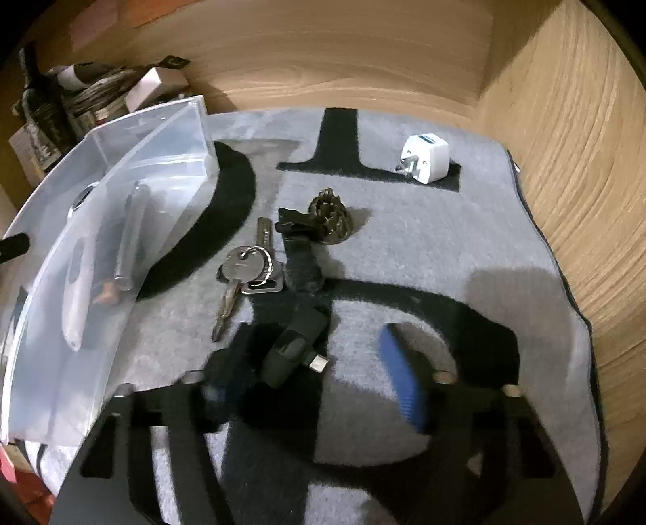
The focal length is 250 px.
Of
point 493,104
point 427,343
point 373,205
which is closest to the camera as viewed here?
point 427,343

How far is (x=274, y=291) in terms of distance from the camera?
0.444 feet

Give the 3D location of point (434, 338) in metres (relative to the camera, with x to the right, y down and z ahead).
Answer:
(0.062, 0.037, 0.118)

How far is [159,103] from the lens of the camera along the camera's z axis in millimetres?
234

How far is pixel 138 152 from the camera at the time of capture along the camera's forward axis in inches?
4.24

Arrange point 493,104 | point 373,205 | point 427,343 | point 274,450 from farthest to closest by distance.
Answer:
1. point 493,104
2. point 373,205
3. point 427,343
4. point 274,450

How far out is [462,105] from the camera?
0.26m

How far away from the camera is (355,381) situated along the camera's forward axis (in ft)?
0.35

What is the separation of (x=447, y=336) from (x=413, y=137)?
159 millimetres

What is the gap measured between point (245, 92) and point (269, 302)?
326 mm

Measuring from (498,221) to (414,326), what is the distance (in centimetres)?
13.1

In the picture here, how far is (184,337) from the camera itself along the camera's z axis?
119mm

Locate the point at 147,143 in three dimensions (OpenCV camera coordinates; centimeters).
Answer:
(-10.4, -7.6, 11.3)

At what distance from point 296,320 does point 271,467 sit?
0.246ft

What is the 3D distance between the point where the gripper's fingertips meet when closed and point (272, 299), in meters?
0.03

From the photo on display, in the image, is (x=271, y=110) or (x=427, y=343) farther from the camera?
(x=271, y=110)

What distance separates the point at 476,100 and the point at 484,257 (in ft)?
0.89

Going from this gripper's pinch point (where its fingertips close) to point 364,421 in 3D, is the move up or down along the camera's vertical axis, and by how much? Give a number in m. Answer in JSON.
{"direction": "down", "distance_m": 0.033}

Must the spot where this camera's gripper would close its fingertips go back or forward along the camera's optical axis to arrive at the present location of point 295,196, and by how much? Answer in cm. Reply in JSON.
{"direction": "forward", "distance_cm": 5.2}

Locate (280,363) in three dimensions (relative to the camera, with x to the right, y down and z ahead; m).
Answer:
(-0.017, 0.045, 0.110)

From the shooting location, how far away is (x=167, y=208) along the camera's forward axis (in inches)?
6.08

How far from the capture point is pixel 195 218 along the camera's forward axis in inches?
6.74

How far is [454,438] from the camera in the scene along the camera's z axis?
4.7 cm

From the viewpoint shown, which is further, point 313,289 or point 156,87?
point 156,87

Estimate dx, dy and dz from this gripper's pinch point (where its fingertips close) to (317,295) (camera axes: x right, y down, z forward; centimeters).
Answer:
(-0.1, -2.2, 0.5)

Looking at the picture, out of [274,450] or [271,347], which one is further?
[271,347]

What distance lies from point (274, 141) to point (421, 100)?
0.22m
